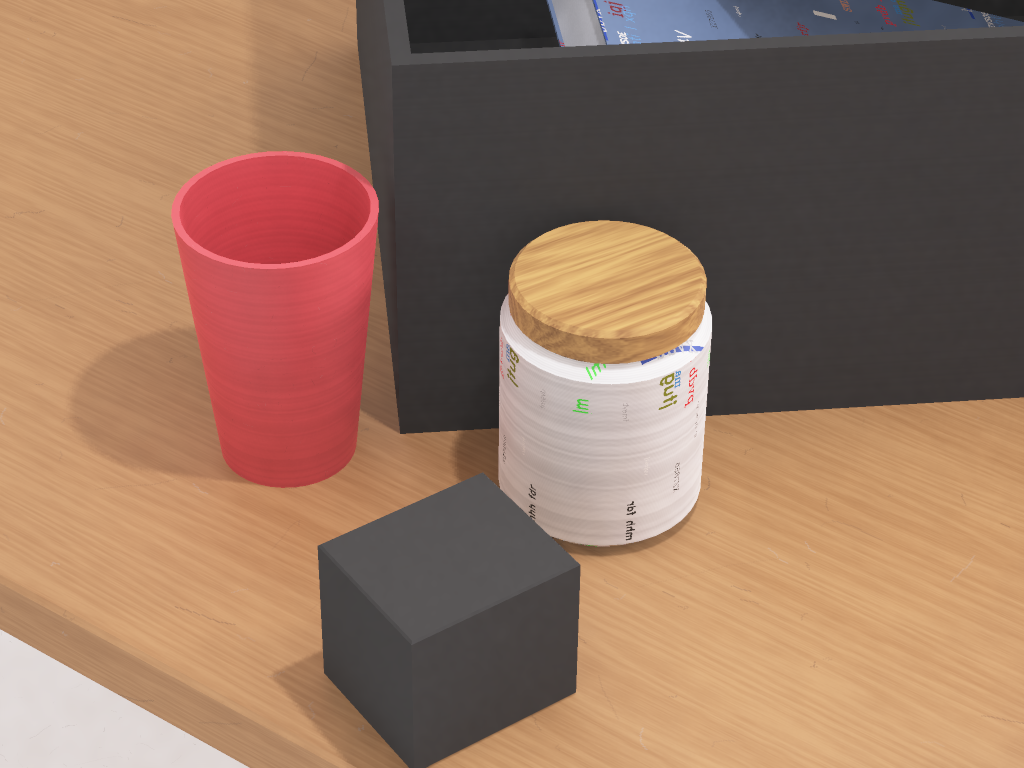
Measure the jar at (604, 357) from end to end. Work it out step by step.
Physical size ≈ 12.1 cm
Endpoints: (600, 546), (608, 221)
Apparent size = √((608 - 600)² + (546 - 221)²) = 325 px
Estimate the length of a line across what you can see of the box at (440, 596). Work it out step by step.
Physical size ≈ 8.4 cm
Endpoints: (397, 510), (506, 726)
Apparent size = √((506 - 397)² + (726 - 510)²) = 242 px
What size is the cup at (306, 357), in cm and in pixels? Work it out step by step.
Physical size ≈ 12.8 cm
Endpoints: (262, 152), (332, 475)
Apparent size = √((332 - 262)² + (475 - 152)²) = 330 px
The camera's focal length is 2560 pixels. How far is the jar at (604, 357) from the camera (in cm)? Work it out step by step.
Depth = focal length · physical size / apparent size = 2560 · 12.1 / 325 = 95.3 cm
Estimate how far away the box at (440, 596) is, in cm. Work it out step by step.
Depth = focal length · physical size / apparent size = 2560 · 8.4 / 242 = 88.9 cm
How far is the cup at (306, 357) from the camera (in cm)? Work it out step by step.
Depth = focal length · physical size / apparent size = 2560 · 12.8 / 330 = 99.3 cm
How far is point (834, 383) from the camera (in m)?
1.024
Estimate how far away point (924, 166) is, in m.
0.962
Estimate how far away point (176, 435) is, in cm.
101.5
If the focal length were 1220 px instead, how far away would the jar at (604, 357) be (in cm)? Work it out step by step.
Depth = focal length · physical size / apparent size = 1220 · 12.1 / 325 = 45.4 cm
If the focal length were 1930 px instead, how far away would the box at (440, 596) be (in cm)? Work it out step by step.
Depth = focal length · physical size / apparent size = 1930 · 8.4 / 242 = 67.0 cm
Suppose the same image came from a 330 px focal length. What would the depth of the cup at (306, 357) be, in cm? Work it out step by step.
Depth = focal length · physical size / apparent size = 330 · 12.8 / 330 = 12.8 cm
